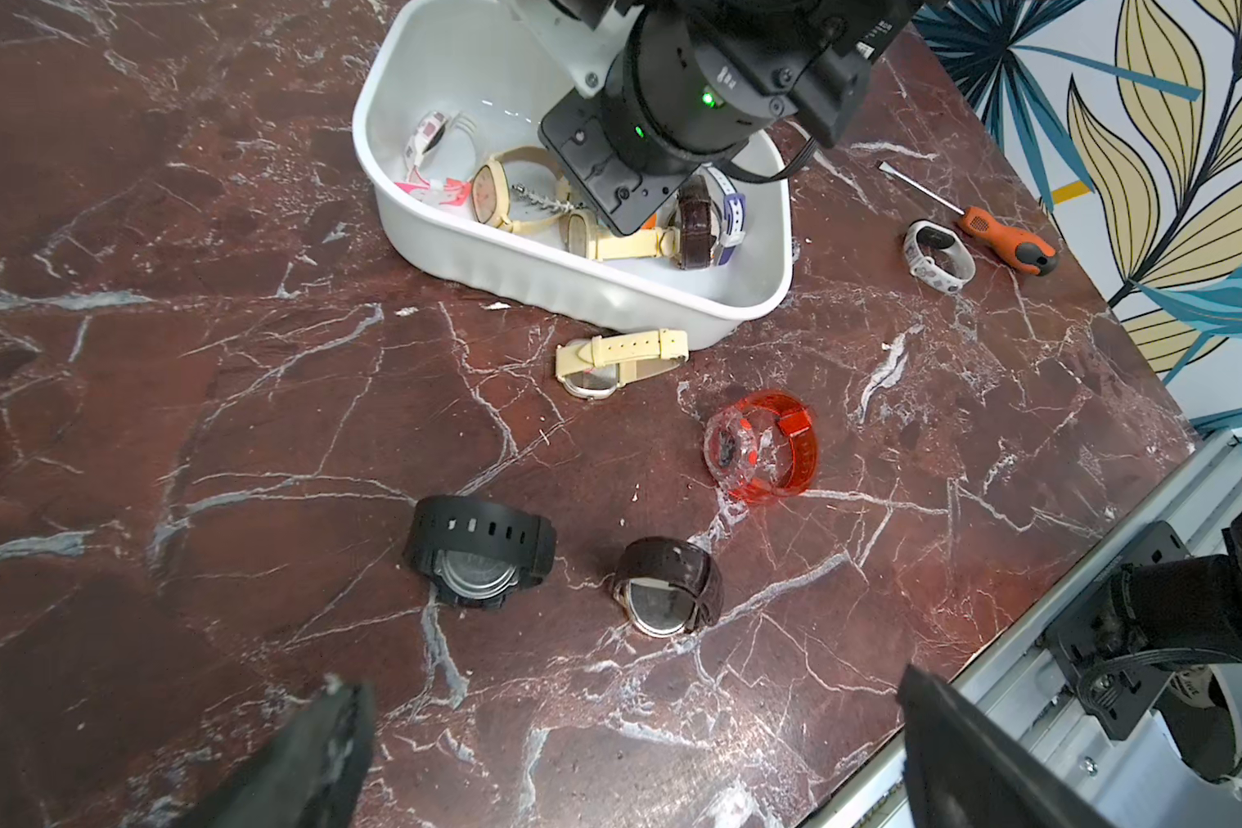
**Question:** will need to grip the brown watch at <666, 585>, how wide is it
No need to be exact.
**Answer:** 2 in

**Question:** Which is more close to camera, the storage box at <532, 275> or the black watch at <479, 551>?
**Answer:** The black watch

